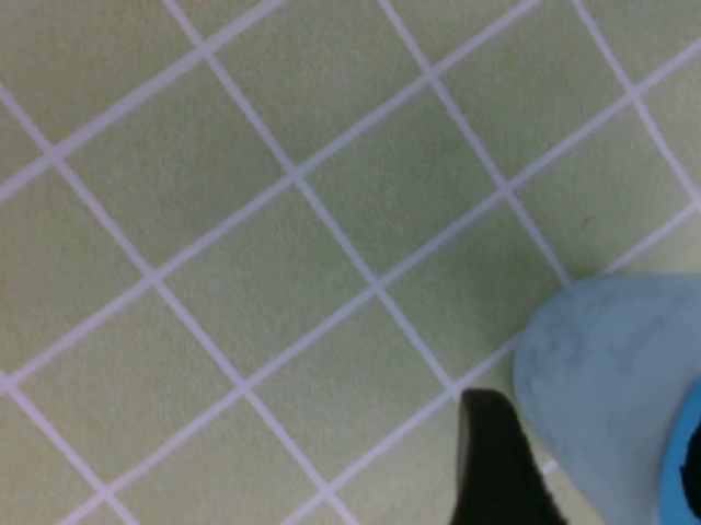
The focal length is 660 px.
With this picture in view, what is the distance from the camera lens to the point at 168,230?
0.197 m

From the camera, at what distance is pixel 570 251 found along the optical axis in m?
0.219

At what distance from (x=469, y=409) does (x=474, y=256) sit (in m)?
0.113

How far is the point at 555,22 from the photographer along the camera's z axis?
21.5 centimetres

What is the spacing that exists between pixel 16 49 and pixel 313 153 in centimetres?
8.8

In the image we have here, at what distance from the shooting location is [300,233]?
204mm

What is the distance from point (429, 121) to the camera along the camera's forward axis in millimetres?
209

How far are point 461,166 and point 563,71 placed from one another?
0.150ft

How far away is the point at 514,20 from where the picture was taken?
21.2 cm

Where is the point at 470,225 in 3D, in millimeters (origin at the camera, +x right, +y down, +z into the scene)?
(38, -14, 213)

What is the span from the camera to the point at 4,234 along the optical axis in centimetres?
19.0

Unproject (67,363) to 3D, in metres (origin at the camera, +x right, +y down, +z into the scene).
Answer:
(-0.083, 0.027, 0.194)

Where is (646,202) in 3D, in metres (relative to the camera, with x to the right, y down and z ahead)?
(0.097, -0.022, 0.222)

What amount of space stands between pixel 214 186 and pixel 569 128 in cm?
11.5

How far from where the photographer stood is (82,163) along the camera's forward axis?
19.2 cm

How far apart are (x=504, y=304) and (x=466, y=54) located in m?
0.080

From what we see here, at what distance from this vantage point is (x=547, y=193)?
0.217 metres

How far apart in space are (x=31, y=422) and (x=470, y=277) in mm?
138
